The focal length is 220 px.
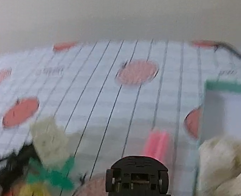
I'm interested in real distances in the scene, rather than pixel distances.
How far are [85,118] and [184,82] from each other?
0.492ft

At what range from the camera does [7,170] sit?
22.1cm

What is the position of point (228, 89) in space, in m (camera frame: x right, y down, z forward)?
(0.136, -0.017, 0.257)

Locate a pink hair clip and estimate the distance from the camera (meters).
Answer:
[157, 144], 0.214 meters

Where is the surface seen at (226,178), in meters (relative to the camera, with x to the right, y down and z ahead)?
(0.089, 0.064, 0.158)

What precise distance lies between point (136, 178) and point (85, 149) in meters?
0.159

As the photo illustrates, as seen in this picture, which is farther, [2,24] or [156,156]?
[2,24]

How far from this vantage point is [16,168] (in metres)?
0.221

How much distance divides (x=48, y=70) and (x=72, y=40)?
0.574 ft

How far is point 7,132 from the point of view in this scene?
302mm

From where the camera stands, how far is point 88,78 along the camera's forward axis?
359mm

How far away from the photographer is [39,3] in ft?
1.636

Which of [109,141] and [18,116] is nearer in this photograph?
[109,141]

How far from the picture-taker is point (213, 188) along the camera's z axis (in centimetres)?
15.6

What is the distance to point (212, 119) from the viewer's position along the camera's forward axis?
0.804 feet

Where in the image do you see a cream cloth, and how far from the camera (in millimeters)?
(240, 185), 136 millimeters

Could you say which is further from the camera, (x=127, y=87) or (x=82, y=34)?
(x=82, y=34)

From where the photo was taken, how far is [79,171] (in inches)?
9.05

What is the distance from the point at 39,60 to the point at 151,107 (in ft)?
0.943
